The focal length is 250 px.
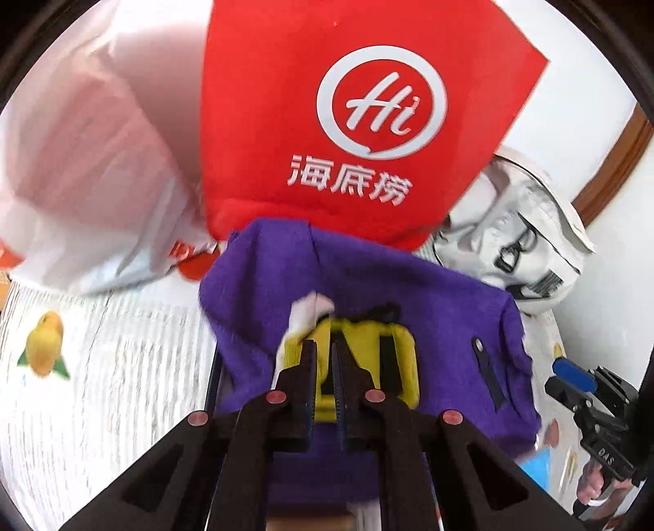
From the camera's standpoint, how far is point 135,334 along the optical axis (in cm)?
15.7

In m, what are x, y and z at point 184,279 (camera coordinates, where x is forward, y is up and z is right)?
(0.194, 0.004, -0.120)

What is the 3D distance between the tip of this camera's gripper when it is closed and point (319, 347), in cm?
3.7

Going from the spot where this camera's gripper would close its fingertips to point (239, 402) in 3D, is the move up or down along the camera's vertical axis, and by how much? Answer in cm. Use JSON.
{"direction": "down", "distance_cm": 4.1}

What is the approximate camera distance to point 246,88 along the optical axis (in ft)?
0.357

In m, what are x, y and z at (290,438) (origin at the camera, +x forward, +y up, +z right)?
(0.066, -0.047, -0.010)

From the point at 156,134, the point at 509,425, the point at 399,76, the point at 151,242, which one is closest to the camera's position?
the point at 399,76

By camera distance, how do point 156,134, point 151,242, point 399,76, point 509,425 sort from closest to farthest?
1. point 399,76
2. point 156,134
3. point 151,242
4. point 509,425

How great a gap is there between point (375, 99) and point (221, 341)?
0.583ft

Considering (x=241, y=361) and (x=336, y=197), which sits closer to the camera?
(x=241, y=361)

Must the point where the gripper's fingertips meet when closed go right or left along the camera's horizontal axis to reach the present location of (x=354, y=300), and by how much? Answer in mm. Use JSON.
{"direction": "right", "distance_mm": 30}

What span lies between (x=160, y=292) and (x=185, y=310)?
0.030 metres

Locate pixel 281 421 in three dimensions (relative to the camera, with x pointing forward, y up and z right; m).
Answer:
(0.073, -0.045, -0.013)

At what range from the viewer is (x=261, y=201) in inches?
7.60

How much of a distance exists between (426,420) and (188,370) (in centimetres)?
16.3

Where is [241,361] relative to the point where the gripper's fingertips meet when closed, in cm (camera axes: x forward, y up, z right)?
(2.1, -1.6, -5.2)

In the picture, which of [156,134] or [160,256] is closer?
[156,134]

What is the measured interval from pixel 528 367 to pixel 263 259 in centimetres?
31.9

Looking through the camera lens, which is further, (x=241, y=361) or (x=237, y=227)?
(x=237, y=227)

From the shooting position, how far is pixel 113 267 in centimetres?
13.8

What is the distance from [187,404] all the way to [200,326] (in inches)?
2.44

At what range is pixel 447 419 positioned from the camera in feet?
0.210

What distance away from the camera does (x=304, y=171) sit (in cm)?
16.9

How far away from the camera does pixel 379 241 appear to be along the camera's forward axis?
24.1 centimetres

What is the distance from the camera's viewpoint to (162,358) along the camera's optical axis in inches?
6.17

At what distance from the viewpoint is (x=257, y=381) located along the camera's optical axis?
154 mm

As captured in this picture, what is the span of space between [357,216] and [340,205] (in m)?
0.020
